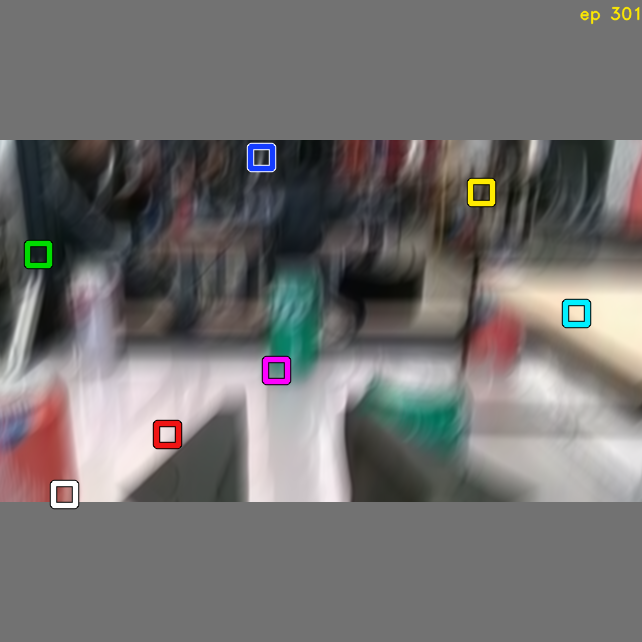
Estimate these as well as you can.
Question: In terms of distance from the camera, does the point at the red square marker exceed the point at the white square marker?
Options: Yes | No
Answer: Yes

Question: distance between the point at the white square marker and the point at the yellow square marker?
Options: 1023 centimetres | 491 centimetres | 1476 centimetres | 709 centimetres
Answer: 491 centimetres

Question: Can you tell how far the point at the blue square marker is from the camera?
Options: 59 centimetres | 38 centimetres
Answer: 59 centimetres

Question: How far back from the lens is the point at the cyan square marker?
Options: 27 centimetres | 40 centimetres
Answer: 40 centimetres

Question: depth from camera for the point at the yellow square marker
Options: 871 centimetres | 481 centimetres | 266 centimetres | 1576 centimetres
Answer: 481 centimetres

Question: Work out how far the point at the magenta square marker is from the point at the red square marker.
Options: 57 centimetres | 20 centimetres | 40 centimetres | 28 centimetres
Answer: 20 centimetres

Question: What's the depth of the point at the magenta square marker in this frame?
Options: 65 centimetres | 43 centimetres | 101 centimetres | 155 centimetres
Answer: 65 centimetres

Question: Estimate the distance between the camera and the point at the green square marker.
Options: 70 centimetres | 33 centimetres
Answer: 70 centimetres

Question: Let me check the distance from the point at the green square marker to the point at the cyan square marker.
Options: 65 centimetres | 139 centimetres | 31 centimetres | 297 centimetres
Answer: 65 centimetres

